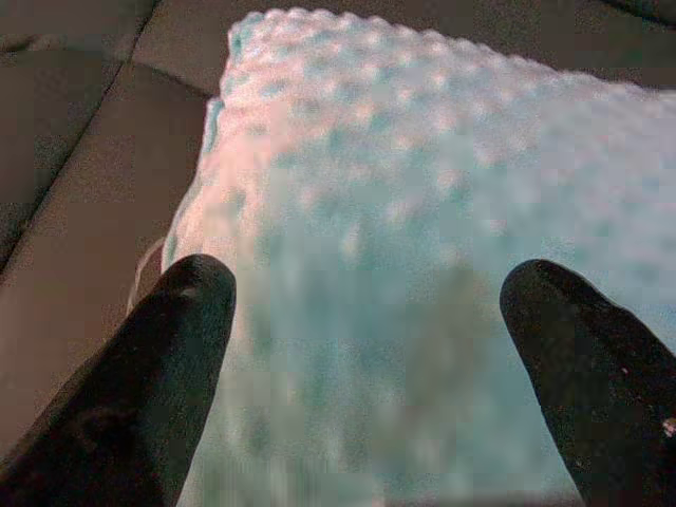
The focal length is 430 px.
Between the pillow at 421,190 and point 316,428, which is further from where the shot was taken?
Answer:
the pillow at 421,190
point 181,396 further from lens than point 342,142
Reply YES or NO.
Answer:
NO
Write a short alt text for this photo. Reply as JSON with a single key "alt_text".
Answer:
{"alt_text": "Two black gripper fingers in front of a pale blue, bumpy-textured cushion on a dark surface"}
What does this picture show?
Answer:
It shows a soft, light blue pillow-like item with a raised dot texture resting on a dark, seamed surface, with two black gripper fingers in the foreground.
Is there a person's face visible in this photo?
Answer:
No, there isn't.
